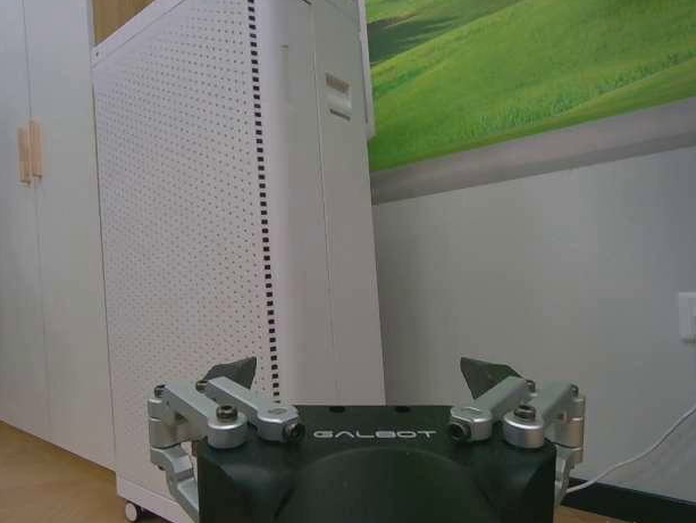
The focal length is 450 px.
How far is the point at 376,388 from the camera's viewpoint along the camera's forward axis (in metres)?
0.870

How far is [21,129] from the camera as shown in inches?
52.38

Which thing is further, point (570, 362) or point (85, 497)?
point (85, 497)

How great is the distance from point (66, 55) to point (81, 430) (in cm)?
99.1

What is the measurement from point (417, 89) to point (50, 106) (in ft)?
3.284

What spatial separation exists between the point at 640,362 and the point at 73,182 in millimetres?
1366

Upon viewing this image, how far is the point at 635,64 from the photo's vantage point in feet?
2.761

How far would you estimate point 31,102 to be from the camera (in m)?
1.287

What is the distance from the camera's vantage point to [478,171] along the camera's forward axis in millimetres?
1025

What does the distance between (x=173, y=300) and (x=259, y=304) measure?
9.14 inches

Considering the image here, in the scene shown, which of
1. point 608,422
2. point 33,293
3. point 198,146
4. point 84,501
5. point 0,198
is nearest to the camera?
point 198,146

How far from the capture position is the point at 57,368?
1237 mm

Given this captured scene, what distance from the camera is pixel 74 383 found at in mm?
1172

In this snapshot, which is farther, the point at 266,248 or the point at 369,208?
the point at 369,208

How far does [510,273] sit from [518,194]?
0.565 feet

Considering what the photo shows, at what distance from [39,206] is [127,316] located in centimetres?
62.7

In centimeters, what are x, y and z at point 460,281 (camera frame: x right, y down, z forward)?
(26.6, 4.8, 106.0)

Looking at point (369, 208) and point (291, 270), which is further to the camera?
point (369, 208)

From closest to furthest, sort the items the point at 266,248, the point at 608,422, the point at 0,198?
the point at 266,248 → the point at 608,422 → the point at 0,198

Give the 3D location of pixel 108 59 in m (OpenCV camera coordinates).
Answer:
(-0.522, -0.439, 0.952)

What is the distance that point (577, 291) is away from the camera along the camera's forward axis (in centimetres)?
91.2

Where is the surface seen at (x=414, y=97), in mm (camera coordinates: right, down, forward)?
(166, -409, 1114)

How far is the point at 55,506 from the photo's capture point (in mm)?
1056
